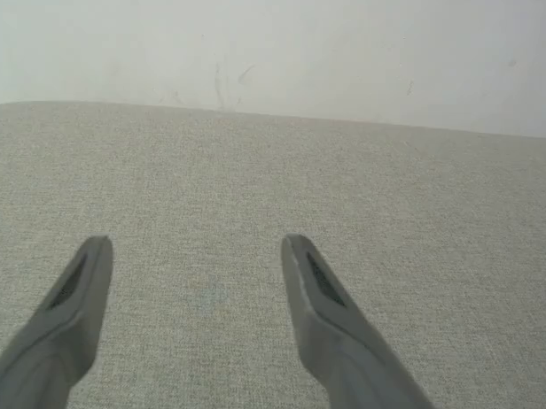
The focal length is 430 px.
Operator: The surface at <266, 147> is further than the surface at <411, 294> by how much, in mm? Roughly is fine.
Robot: 138 mm
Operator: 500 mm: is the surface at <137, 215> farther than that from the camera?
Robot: no
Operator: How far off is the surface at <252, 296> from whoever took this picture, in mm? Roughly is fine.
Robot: 242 mm
